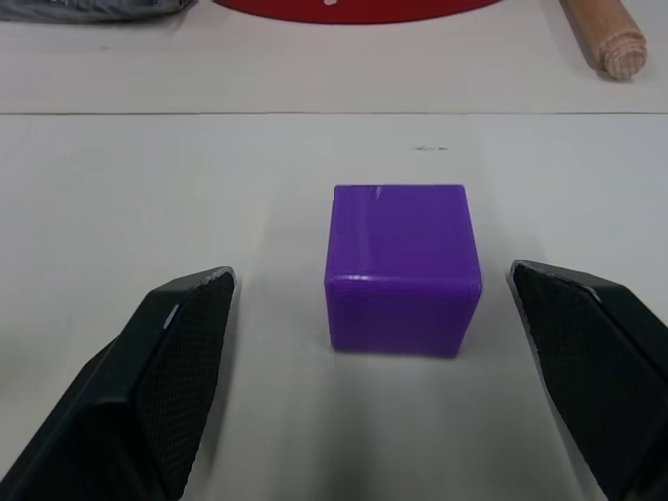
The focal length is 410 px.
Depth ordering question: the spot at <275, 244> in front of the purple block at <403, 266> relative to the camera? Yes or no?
no
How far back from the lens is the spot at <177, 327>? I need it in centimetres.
6.8cm or so.
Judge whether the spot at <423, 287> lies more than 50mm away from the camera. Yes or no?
yes
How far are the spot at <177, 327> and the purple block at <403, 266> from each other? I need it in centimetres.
approx 4.3cm
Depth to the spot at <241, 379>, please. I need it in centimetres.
I'd say 9.6cm.
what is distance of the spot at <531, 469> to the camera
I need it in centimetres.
About 8.1cm from the camera.
